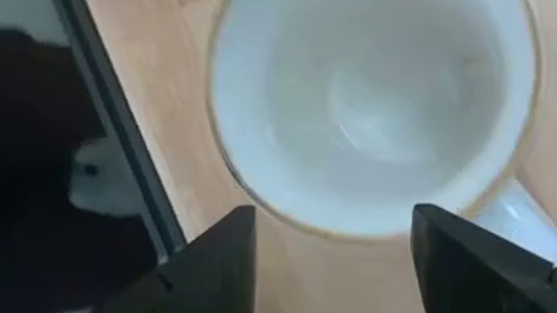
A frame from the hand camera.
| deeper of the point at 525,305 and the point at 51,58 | the point at 51,58 |
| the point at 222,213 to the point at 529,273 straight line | 22.9 centimetres |
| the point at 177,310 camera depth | 6.4 centimetres |
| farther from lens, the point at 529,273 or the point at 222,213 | the point at 222,213 |
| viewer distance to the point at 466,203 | 13.3 centimetres |
